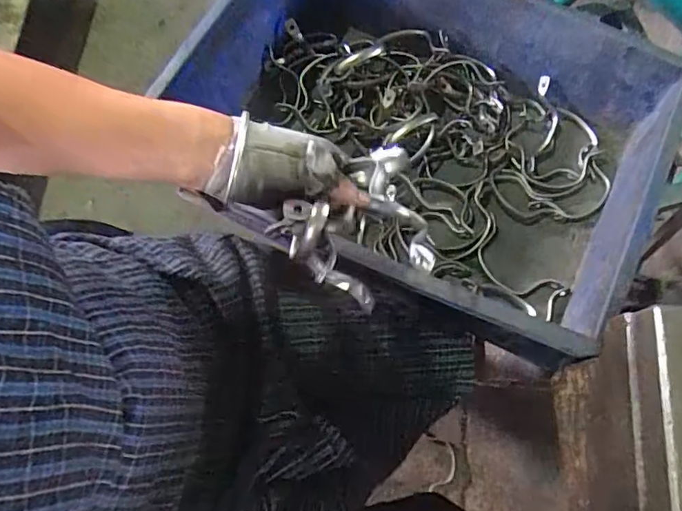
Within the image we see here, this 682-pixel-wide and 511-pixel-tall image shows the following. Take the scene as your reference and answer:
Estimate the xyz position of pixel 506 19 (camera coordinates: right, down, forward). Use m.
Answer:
(0.194, -0.277, 0.608)

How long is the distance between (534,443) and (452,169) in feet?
2.023

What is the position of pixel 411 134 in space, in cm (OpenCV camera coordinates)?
(8.9, -15.2, 67.3)

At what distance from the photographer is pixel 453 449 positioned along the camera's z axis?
41.36 inches

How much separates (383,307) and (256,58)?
369mm

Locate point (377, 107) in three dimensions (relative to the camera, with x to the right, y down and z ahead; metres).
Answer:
(0.049, -0.197, 0.713)

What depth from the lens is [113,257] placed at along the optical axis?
0.472 meters

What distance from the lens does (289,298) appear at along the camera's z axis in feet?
1.772

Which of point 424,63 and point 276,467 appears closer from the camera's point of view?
point 276,467

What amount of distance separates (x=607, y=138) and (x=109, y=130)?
0.585 metres

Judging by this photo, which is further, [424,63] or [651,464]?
[424,63]

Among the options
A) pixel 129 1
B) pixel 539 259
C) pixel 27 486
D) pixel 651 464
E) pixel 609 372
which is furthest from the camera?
pixel 129 1

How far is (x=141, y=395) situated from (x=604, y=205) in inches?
21.40

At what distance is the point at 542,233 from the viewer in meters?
0.655

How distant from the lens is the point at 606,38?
1.817 ft

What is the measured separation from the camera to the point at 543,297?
0.637 meters

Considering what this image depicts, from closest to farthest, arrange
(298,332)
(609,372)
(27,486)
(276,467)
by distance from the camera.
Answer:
(27,486)
(609,372)
(276,467)
(298,332)

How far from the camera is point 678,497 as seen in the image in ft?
1.034

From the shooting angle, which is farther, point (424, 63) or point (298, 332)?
point (424, 63)

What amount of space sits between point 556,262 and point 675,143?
0.189 meters

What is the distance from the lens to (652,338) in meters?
0.352

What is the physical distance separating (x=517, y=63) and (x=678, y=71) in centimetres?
18.4

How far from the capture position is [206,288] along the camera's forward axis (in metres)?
0.505
